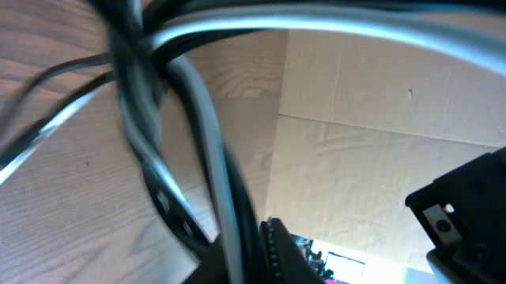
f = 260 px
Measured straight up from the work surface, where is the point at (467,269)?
Measured up from the work surface, the point at (467,269) is at 308 mm.
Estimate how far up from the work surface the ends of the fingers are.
The fingertips are 228 mm off the work surface.
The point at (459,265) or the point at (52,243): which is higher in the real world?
The one that's higher is the point at (459,265).
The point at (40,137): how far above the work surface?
Measured up from the work surface, the point at (40,137) is at 0 mm.
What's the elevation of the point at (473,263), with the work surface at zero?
The point at (473,263) is 311 mm above the work surface.
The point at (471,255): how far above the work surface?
Measured up from the work surface, the point at (471,255) is at 310 mm.
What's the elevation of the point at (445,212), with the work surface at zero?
Measured up from the work surface, the point at (445,212) is at 305 mm.
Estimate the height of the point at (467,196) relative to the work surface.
The point at (467,196) is 311 mm above the work surface.
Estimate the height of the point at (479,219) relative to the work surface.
Relative to the work surface, the height of the point at (479,219) is 317 mm.
